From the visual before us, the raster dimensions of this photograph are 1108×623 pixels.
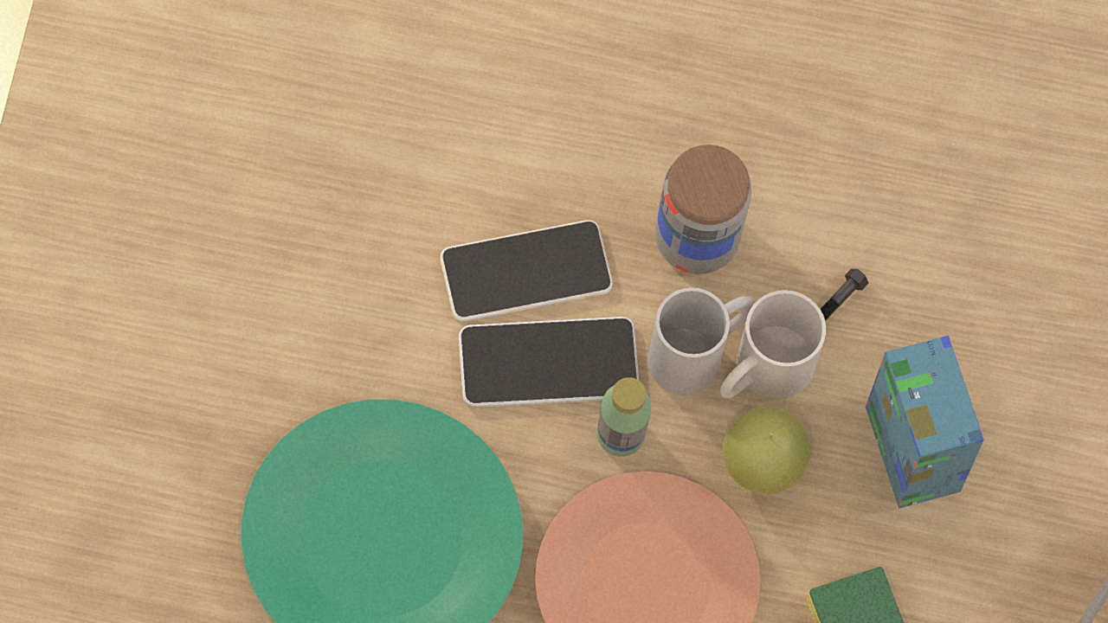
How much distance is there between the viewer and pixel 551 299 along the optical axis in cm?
422.2

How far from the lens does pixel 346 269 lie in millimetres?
4231

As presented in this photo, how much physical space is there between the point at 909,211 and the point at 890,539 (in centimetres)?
31.9

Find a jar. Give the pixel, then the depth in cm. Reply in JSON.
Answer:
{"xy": [703, 209], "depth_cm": 411.9}

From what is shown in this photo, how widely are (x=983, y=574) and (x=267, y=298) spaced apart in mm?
699

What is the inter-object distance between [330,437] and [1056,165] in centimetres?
72.9

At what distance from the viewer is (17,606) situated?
4.109m

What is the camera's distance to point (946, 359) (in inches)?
160.02

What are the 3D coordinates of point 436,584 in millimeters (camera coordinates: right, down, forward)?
(-105, 245, 4131)

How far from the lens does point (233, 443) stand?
13.680ft

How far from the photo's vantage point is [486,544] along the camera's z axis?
13.577 feet

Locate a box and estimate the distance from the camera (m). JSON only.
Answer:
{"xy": [924, 421], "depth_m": 4.044}

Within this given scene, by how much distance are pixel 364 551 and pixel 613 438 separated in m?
0.245

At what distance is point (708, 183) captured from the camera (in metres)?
4.127

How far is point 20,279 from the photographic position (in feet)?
13.818

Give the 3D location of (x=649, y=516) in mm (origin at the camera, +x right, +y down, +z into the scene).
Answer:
(86, 185, 4160)
